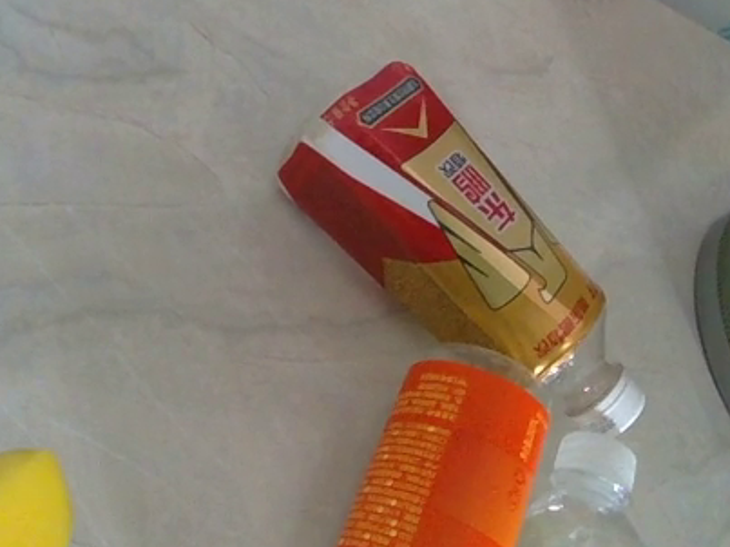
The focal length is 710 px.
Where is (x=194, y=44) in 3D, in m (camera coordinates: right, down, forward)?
(-0.079, -0.107, 0.331)

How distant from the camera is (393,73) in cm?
28.5

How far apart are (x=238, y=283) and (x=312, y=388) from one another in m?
0.052

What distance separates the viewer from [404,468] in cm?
24.7

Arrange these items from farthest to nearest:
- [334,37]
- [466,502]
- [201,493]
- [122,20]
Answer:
[334,37], [122,20], [201,493], [466,502]

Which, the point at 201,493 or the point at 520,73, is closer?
the point at 201,493

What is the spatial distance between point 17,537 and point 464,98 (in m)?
0.345

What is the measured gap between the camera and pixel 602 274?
0.385 metres

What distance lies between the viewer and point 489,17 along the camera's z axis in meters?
0.431

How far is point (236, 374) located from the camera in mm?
281

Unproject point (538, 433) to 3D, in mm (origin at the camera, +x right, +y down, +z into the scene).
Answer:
(62, 57, 255)

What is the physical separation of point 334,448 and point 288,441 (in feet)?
0.061

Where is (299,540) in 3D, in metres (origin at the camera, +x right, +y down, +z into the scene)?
(-0.023, 0.097, 0.268)

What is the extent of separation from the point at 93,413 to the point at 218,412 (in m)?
0.043

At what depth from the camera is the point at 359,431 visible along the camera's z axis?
0.962 feet

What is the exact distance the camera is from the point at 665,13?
52.3cm

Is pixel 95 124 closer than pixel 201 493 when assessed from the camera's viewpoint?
No

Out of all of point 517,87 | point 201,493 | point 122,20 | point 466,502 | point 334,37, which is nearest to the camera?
point 466,502

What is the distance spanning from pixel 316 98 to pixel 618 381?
19.3 cm

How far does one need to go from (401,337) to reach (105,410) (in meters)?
0.123

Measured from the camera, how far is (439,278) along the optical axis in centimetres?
28.0

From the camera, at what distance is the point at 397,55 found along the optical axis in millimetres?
384

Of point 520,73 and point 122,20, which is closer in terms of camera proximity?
point 122,20
